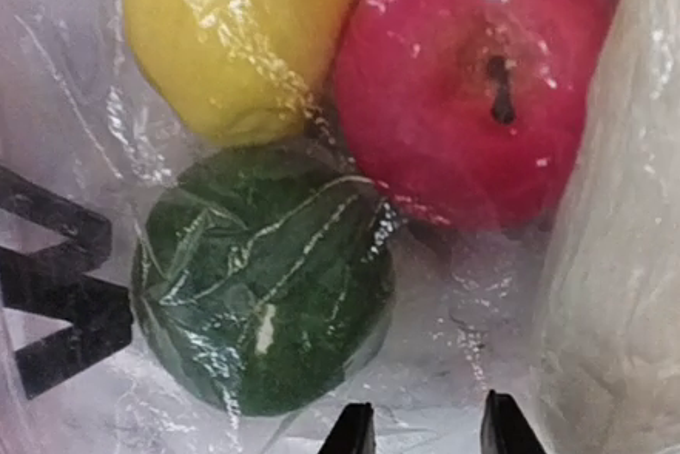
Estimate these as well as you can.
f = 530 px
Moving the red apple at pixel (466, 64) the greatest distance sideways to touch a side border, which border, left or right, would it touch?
Left
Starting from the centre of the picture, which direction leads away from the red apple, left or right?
Left
